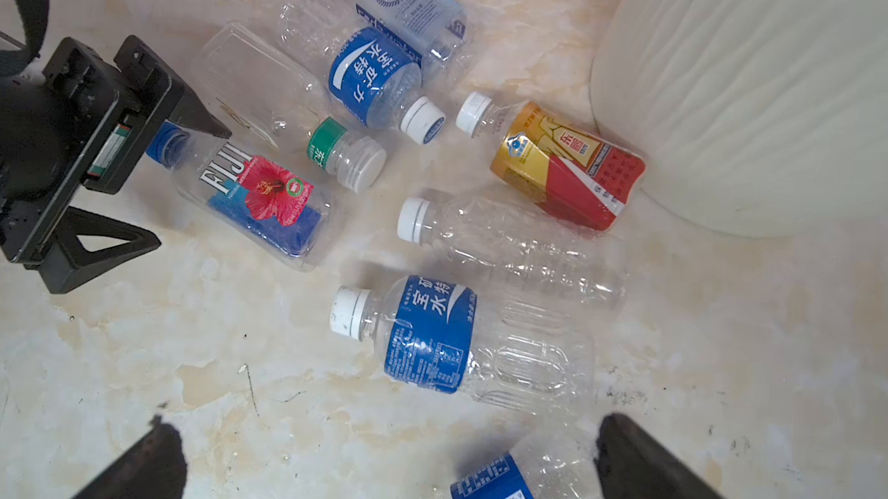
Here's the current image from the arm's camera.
Question: which way must the Fiji bottle located at (252,194) travel sideways to end up centred in the photo?
Answer: right

Question: Tell me: right or left, which direction moves the gripper toward the red-gold bottle located at (566,166)?
Answer: right

